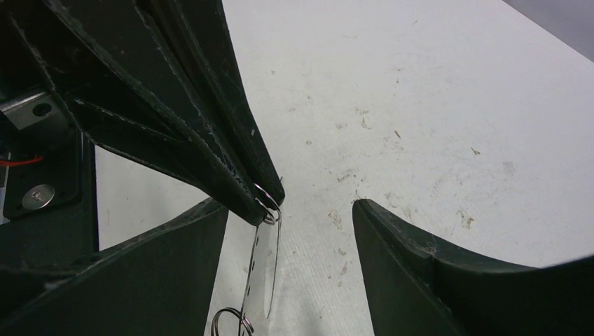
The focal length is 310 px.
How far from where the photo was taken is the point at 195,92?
3.70 inches

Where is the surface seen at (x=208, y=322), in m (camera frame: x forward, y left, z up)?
(0.255, 0.073, -0.131)

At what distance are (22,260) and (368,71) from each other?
1.494 ft

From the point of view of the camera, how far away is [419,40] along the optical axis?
482 mm

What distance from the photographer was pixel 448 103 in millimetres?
403

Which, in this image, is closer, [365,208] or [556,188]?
[365,208]

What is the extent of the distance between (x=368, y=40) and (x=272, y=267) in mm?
382

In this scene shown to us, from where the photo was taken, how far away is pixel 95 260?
0.074 m

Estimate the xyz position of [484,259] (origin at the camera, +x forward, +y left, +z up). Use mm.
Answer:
(75, -47, -23)

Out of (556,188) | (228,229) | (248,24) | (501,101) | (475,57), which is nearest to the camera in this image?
(228,229)

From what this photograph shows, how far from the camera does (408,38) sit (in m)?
0.484

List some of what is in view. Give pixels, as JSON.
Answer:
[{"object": "keyring", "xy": [261, 276]}]

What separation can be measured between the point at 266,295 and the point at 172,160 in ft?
0.625

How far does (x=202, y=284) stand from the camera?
0.366 ft

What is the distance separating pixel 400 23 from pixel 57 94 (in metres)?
0.528

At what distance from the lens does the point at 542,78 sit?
1.416 ft

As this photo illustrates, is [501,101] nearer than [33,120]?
No

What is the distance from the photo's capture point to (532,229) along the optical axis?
0.303 metres
